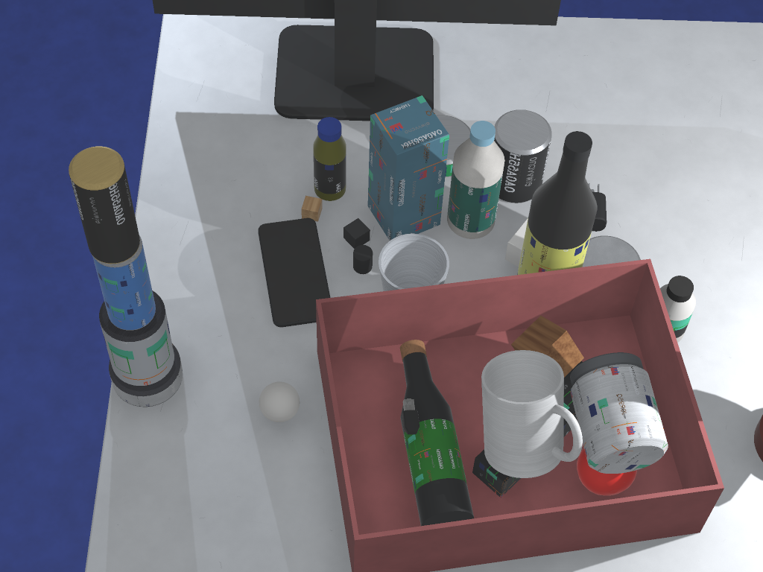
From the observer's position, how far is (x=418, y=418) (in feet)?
5.188

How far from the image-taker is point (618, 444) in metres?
1.477

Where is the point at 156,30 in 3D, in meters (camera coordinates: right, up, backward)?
(-0.503, 0.570, -3.106)

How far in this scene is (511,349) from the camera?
1712 millimetres

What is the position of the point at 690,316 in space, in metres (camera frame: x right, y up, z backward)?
(0.373, -0.036, -1.681)

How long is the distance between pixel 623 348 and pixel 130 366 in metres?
0.599

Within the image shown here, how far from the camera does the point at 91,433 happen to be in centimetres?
255.6

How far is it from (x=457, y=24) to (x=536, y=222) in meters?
0.516

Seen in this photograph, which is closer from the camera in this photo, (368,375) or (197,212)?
(368,375)

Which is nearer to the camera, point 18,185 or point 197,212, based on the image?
point 197,212

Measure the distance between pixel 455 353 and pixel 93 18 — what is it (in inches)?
68.27

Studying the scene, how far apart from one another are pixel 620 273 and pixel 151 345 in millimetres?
557

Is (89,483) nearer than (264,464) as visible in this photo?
No

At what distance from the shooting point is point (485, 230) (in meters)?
1.798

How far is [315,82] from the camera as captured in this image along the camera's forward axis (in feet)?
6.340

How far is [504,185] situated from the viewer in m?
1.808

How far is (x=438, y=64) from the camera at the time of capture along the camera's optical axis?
6.462 ft

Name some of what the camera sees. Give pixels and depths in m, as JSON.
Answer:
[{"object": "bottle", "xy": [561, 214], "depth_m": 1.575}, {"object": "cap", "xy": [362, 259], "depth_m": 1.747}]
